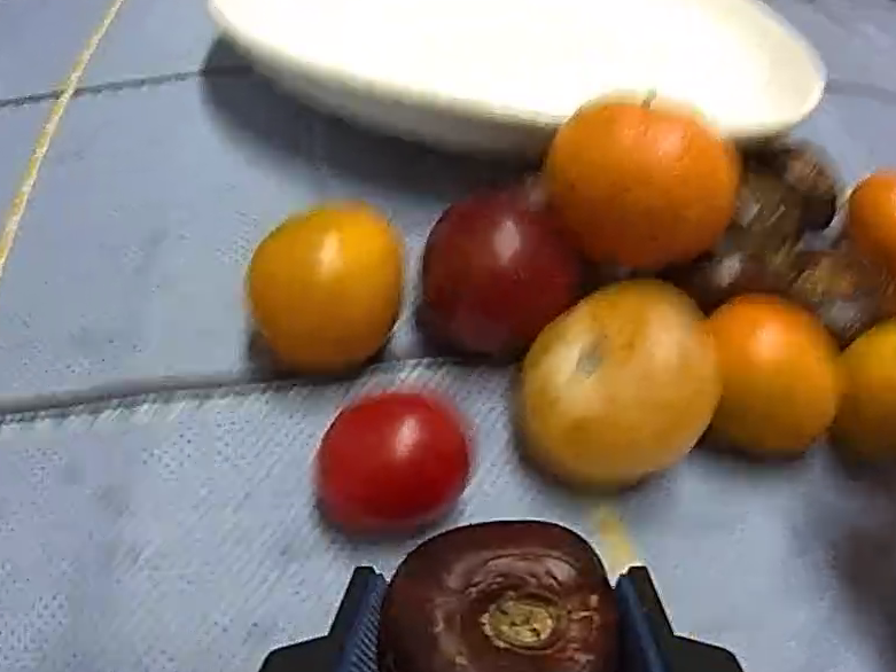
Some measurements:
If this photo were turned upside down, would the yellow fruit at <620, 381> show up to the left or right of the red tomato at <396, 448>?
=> left
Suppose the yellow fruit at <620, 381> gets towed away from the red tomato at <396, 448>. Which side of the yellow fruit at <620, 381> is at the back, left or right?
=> left
